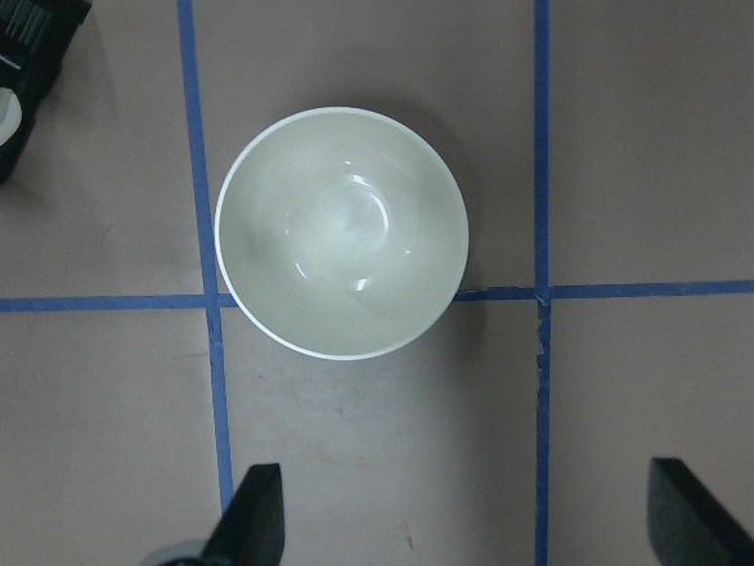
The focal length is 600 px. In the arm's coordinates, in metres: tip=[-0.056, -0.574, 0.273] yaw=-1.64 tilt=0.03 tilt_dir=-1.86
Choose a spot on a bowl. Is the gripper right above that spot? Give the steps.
Bowl: at (341, 225)
Spot straight below the gripper: (425, 303)
Offset right in the image ≈ -0.058 m
Offset up in the image ≈ 0.050 m
Image right, in the arm's axes = (cos(yaw), sin(yaw)) = (cos(-1.64), sin(-1.64)) = (-0.069, -0.998)
Image up, in the arm's axes = (-sin(yaw), cos(yaw)) = (0.998, -0.069)
Move = offset right × image right + offset up × image up = -0.058 × (-0.069, -0.998) + 0.050 × (0.998, -0.069) = (0.054, 0.054) m
Goal = tip + move = (-0.056, -0.574) + (0.054, 0.054) = (-0.002, -0.520) m
Distance to move = √(0.054² + 0.054²) = 0.076 m
Lined up (within 0.02 m)? 0.076 ≥ 0.02, so no
